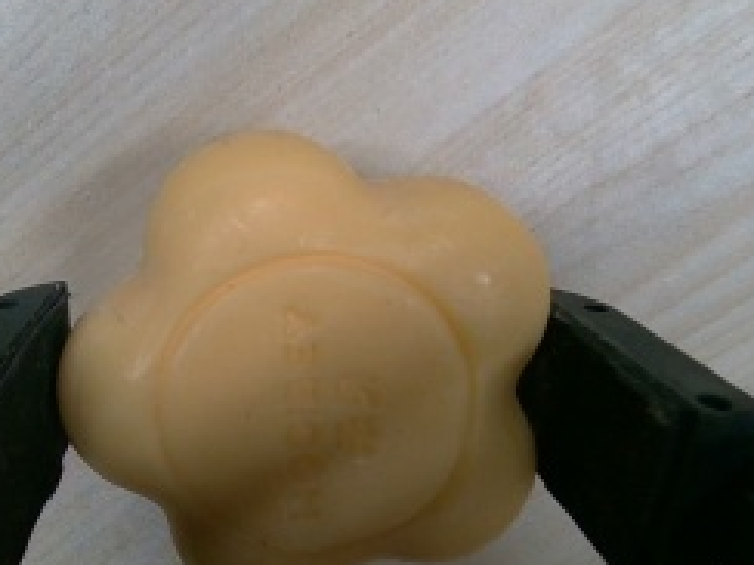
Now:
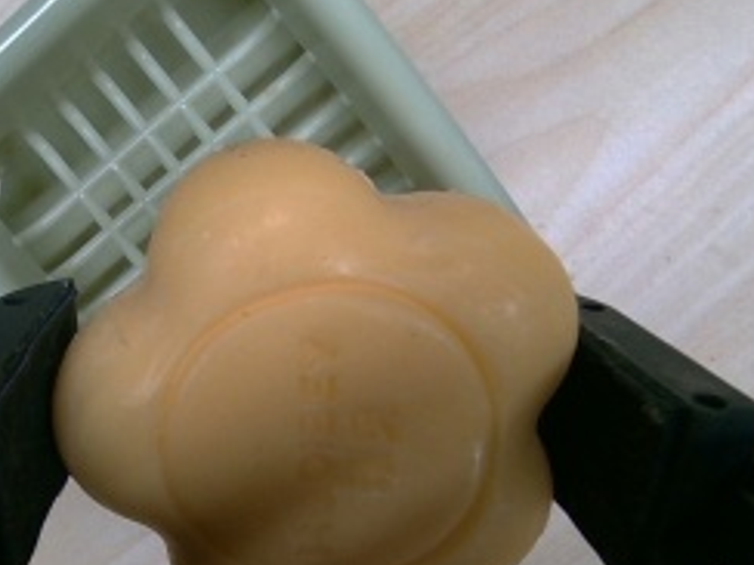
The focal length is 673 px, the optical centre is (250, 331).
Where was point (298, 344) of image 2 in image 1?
moved
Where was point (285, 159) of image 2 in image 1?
moved
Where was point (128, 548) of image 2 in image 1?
out of view
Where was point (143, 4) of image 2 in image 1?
out of view
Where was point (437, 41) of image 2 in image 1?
out of view
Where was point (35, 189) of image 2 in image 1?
out of view
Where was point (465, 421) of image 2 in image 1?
moved
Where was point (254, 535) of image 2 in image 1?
moved
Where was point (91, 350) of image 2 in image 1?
moved
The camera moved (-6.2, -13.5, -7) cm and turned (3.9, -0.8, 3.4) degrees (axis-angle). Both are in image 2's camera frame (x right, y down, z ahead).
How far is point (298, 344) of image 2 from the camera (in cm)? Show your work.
Same point in image 1: it moved, so can't triangulate
Depth by eye ≈ 7.2 cm
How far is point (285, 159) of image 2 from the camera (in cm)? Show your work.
Same point in image 1: it moved, so can't triangulate
Depth by eye ≈ 7.7 cm
